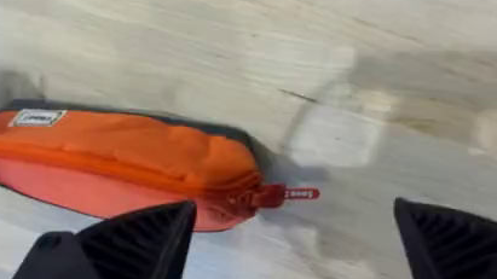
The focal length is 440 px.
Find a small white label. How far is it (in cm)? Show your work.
Location: (33, 117)
Endpoints: (15, 117), (61, 117)
Apparent size = 61 − 15 = 46 px
Real size ≈ 3.5 cm
Distance from the camera = focal length × real size ÷ apparent size = 440 × 3.5 ÷ 46 = 33.5 cm
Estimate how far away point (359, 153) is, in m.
0.339
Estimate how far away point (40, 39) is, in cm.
36.8
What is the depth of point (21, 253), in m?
0.399
